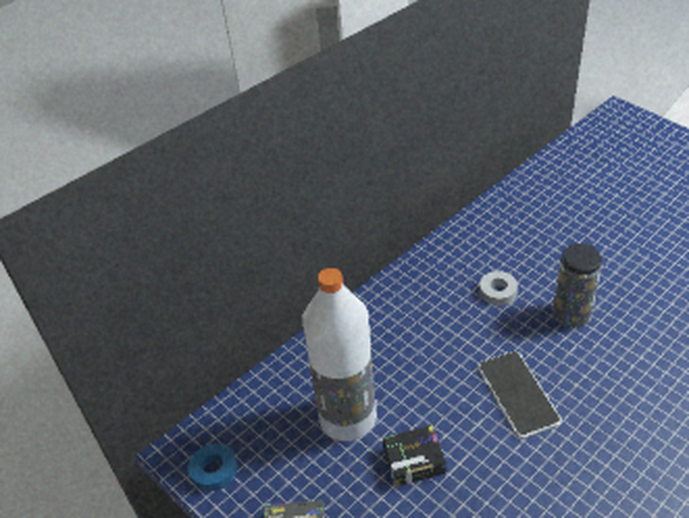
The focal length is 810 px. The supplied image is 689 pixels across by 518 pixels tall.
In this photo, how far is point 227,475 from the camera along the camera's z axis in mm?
1183

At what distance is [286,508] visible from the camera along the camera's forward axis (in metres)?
1.128

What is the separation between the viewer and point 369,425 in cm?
122.7

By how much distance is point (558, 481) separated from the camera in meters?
1.145

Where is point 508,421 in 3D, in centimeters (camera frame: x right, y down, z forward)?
(25.3, 25.0, 122.2)

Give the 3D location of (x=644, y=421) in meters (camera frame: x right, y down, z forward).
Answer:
(0.462, 0.251, 1.204)

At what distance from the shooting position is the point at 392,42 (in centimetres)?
137.3

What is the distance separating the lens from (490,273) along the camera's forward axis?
56.39 inches

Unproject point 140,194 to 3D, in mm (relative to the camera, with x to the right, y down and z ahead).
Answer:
(-277, -88, 1155)

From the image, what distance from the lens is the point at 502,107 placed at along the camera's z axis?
1725mm

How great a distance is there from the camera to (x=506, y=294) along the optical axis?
4.569 feet

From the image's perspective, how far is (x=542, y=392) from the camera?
1.251m

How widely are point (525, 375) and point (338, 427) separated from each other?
0.314m
